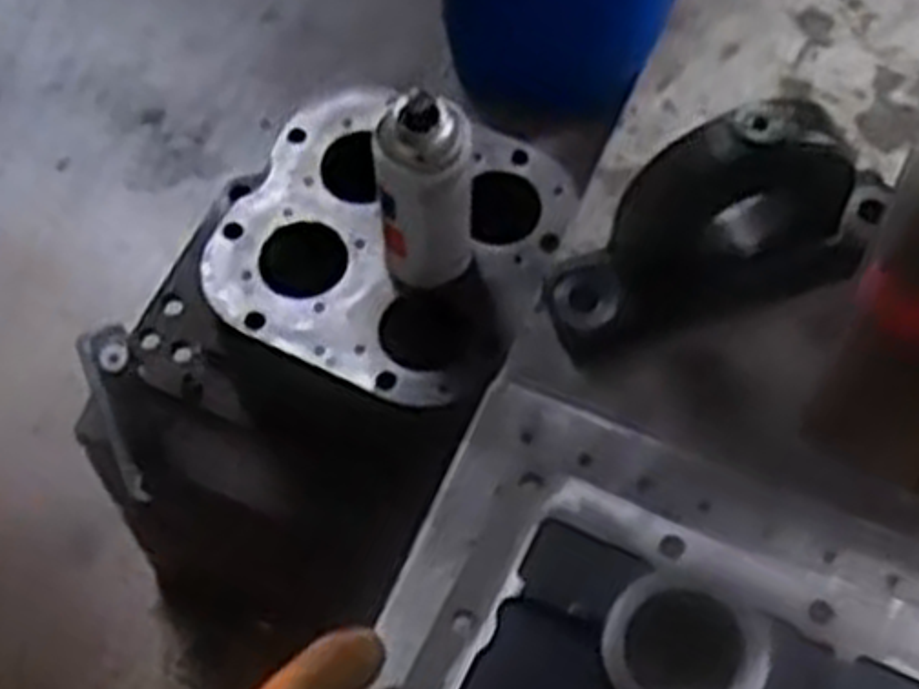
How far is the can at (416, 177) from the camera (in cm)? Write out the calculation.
Endpoints: (420, 89), (419, 289)
Real size ≈ 12.6 cm
Apparent size = √((420 - 419)² + (289 - 89)²) = 200 px
Focal length ≈ 1430 px
Depth = focal length · real size / apparent size = 1430 · 12.6 / 200 = 90.1 cm
